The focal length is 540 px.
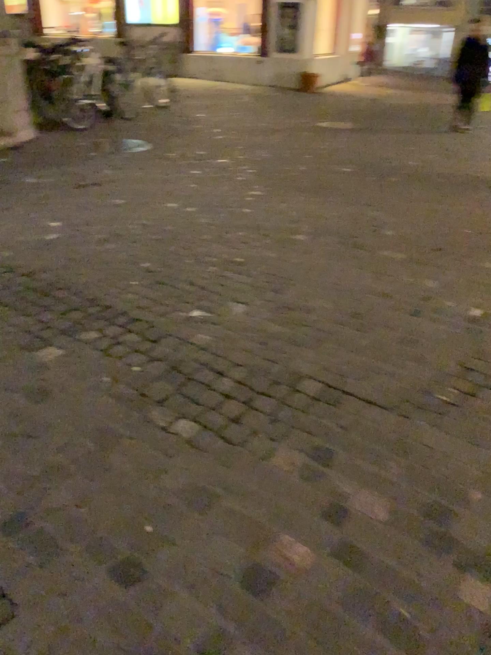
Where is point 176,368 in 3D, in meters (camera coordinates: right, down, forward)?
(-0.28, 0.20, 2.21)

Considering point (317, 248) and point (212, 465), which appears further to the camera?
point (317, 248)

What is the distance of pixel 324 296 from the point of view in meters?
2.88

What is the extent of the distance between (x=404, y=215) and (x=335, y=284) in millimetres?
1564

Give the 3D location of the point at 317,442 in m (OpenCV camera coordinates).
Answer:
(0.25, 0.42, 1.86)

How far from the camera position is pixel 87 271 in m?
3.06

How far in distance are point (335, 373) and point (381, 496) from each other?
2.21 ft

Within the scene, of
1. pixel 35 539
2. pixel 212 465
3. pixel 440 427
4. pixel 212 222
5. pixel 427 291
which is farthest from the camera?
pixel 212 222

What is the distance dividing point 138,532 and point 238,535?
0.27 m

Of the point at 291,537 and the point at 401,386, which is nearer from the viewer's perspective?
the point at 291,537

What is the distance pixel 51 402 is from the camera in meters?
1.99

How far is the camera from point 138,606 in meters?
1.30

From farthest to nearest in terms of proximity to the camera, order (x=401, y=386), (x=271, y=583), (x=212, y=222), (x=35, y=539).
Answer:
1. (x=212, y=222)
2. (x=401, y=386)
3. (x=35, y=539)
4. (x=271, y=583)

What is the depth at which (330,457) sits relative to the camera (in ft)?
5.88

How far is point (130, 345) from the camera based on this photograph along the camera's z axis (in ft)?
7.72

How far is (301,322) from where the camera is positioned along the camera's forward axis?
2613 mm

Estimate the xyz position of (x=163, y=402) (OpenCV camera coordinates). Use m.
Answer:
(-0.30, 0.30, 2.02)

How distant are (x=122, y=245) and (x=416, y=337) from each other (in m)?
1.90

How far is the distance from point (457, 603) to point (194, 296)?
1848 mm

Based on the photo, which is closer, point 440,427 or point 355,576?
point 355,576

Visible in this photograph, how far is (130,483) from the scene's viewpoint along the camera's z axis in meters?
1.65

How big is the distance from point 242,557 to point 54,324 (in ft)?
4.90

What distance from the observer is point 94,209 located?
4.11 metres
